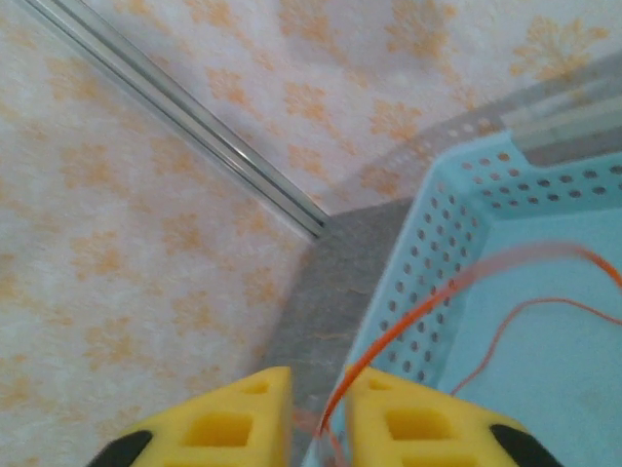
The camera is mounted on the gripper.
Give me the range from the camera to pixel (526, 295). 28.0 centimetres
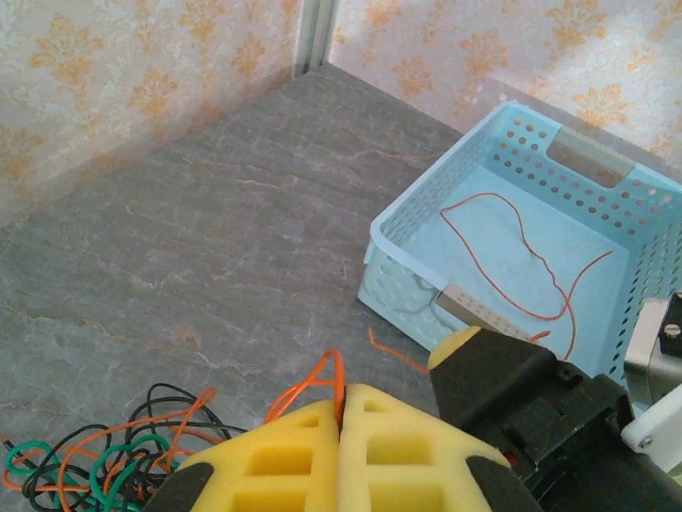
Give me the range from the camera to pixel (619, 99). 43.9 centimetres
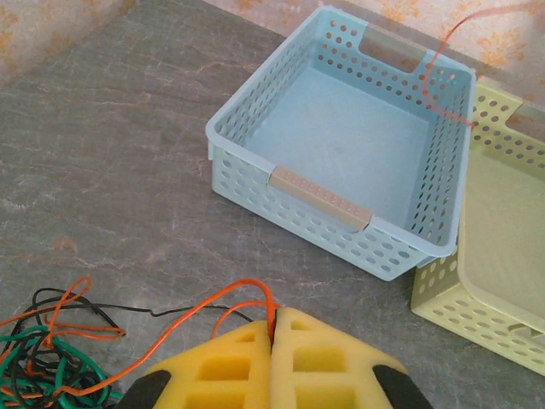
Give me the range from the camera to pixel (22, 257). 25.8 centimetres
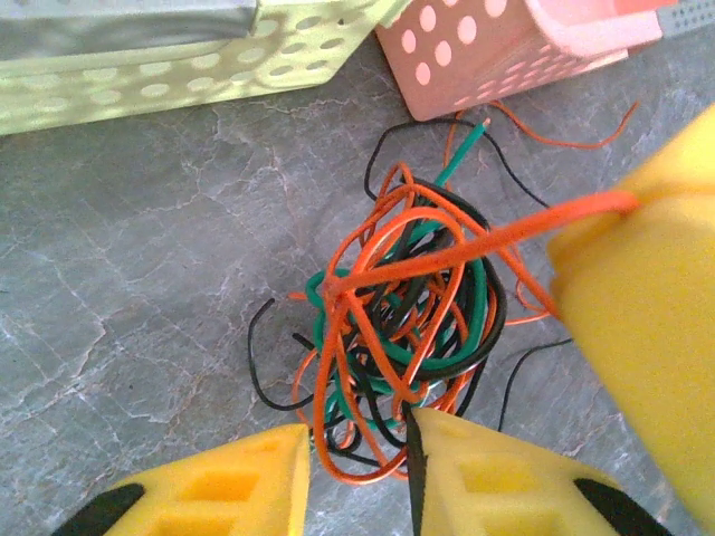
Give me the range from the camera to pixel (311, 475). 17.0 centimetres
